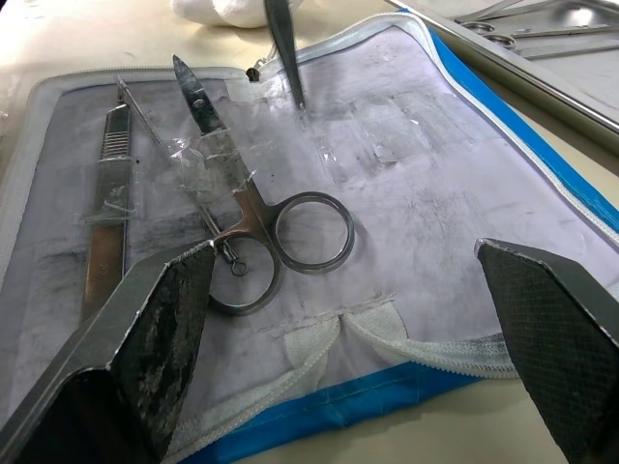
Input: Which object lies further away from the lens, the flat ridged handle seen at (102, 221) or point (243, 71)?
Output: point (243, 71)
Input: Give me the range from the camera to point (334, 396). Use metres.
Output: 0.082 metres
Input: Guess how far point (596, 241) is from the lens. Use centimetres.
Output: 10.3 centimetres
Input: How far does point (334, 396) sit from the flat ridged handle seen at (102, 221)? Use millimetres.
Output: 81 millimetres
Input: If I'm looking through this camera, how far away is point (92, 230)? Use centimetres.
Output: 10.7 centimetres
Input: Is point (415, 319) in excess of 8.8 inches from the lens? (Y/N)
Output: N
